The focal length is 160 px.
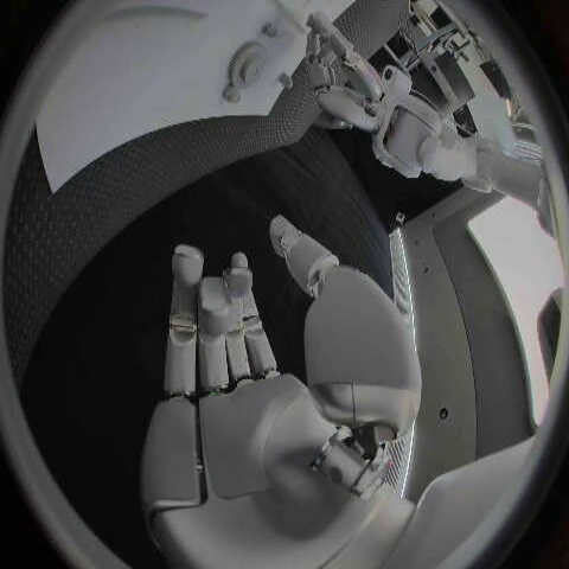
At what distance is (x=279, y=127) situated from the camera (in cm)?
39.5

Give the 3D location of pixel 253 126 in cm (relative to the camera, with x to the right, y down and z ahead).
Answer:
(-6.1, -28.8, 29.3)

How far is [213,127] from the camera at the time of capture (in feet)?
0.67

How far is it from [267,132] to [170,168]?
0.30 m

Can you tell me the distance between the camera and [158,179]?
0.18m

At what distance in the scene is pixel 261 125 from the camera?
1.034ft

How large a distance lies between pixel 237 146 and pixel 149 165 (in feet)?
0.74

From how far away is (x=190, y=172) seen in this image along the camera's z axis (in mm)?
243

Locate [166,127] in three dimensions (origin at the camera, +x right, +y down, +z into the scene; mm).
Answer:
(-139, -154, 129)

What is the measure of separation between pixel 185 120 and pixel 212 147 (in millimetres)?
107

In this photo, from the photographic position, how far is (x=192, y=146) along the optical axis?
19.8 cm

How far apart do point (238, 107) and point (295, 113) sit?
283mm

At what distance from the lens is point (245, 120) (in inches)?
10.02

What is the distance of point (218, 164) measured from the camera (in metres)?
0.31

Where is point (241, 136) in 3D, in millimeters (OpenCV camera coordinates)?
(-86, -263, 293)

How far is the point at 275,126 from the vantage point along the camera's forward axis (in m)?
0.38
